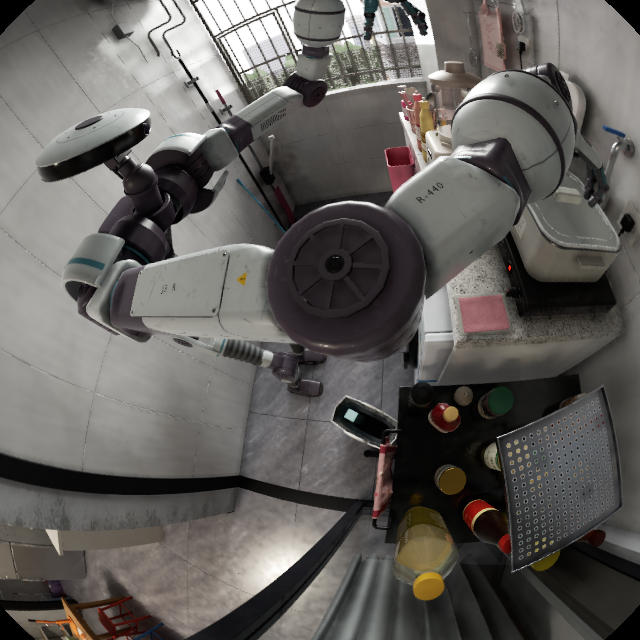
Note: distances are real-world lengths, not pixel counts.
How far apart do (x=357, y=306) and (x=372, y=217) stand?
0.064 meters

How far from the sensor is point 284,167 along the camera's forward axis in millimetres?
1958

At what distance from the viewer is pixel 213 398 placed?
4.105 ft

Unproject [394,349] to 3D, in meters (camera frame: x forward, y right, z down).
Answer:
(0.206, 0.061, 0.024)

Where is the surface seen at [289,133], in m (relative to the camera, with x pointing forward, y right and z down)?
(1.650, -0.239, -1.462)

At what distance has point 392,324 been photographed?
14.6 centimetres

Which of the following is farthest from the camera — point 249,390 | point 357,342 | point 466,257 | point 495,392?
point 249,390

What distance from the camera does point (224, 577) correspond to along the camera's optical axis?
3.346ft

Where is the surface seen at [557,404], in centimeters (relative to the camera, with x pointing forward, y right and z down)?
(47.2, 65.8, 23.4)

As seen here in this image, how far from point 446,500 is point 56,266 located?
1.321 m

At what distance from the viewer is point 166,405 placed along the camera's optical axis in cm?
95.0

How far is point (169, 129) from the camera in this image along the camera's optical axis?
0.882 m

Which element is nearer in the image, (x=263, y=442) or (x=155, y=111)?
(x=155, y=111)

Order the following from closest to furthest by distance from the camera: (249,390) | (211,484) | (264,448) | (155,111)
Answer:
1. (155,111)
2. (211,484)
3. (264,448)
4. (249,390)

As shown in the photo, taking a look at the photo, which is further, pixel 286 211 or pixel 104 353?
pixel 286 211

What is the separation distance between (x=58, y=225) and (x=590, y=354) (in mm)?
1729

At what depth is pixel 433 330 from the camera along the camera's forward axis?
570 mm

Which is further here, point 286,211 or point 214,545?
point 286,211

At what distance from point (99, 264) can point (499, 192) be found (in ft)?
1.687

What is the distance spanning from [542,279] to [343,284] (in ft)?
1.692

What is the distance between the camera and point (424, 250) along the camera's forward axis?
0.530 feet

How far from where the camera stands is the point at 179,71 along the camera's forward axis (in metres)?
0.809

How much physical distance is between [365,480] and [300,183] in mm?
2320
